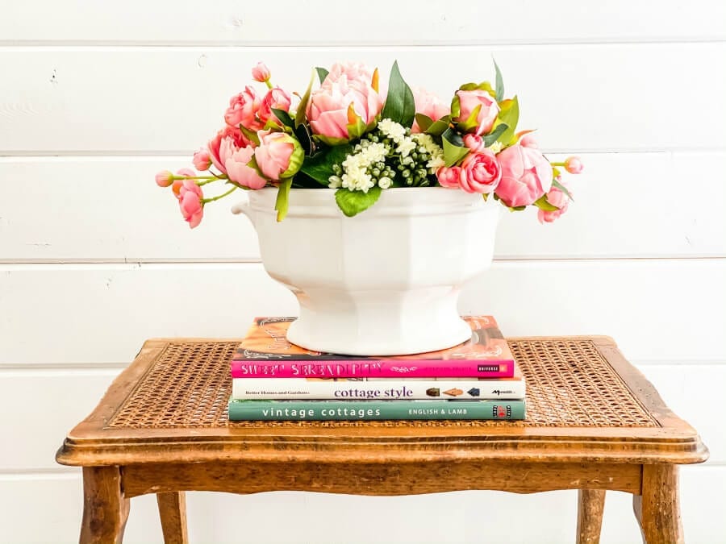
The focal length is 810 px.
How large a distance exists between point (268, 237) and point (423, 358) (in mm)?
213

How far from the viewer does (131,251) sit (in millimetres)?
1238

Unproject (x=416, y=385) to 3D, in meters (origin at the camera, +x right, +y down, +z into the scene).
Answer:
(0.06, 0.12, 0.85)

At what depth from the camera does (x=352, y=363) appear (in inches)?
33.6

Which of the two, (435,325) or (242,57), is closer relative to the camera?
(435,325)

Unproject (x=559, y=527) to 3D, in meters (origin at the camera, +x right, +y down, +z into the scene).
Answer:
(0.32, 0.42, 1.32)

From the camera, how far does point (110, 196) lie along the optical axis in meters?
1.22

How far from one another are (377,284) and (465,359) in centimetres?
12

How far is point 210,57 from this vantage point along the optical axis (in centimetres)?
119

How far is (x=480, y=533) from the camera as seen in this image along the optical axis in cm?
132

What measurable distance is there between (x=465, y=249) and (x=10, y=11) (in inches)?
30.8

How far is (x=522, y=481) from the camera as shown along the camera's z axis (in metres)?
0.82

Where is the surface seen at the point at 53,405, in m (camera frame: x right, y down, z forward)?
(-0.49, 0.21, 1.28)

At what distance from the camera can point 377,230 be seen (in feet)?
2.69

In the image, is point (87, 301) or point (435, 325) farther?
point (87, 301)

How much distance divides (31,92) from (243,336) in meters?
0.48

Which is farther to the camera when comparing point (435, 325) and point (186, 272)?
point (186, 272)

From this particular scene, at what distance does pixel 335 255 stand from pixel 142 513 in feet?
2.35

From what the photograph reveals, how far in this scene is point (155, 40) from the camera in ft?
3.88

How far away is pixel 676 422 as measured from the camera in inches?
32.7

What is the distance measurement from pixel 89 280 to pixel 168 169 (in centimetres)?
21
